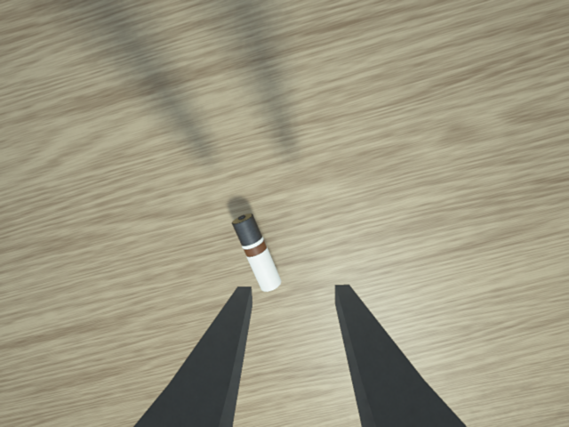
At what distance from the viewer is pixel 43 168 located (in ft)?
0.662

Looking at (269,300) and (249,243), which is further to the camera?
(269,300)

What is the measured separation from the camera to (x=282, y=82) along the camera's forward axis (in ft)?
0.612

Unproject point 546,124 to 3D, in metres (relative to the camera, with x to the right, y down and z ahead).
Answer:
(0.153, -0.052, 0.195)

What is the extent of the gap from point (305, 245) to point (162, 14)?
0.506ft

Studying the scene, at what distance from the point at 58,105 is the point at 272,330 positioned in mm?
196

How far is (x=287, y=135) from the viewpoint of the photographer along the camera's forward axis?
19.6 cm

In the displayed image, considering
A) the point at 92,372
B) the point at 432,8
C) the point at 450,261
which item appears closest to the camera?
the point at 432,8

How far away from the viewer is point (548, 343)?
0.245 m

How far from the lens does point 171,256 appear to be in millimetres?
221

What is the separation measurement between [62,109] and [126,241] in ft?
0.281

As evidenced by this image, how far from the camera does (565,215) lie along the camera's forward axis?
21.3 centimetres

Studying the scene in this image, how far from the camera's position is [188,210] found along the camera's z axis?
0.211m

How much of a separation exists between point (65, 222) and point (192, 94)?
11.7 cm

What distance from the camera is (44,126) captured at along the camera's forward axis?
194mm

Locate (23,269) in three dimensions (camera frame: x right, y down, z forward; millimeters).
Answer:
(-176, 38, 224)

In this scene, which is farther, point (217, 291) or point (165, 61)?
point (217, 291)

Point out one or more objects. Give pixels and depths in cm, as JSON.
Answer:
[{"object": "battery", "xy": [256, 252], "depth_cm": 20.5}]
